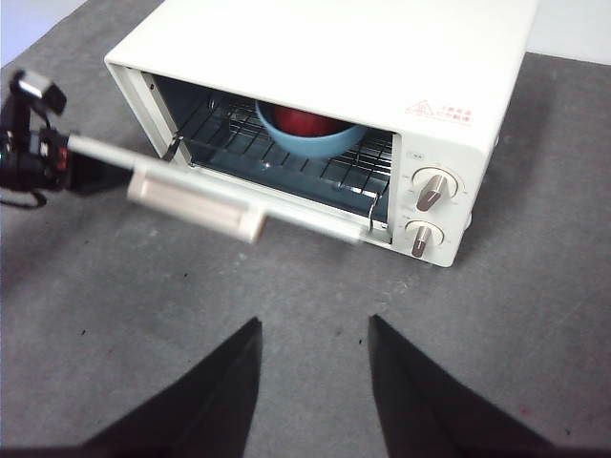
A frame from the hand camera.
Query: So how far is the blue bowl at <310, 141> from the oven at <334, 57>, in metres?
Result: 0.079 m
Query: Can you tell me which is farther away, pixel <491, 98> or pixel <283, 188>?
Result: Pixel <283, 188>
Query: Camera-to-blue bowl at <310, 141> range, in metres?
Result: 0.416 m
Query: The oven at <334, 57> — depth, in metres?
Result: 0.375 m
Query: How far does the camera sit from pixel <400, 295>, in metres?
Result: 0.467 m
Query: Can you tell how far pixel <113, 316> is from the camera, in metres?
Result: 0.485 m
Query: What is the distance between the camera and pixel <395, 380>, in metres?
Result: 0.092 m
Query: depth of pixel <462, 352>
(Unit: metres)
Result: 0.427 m
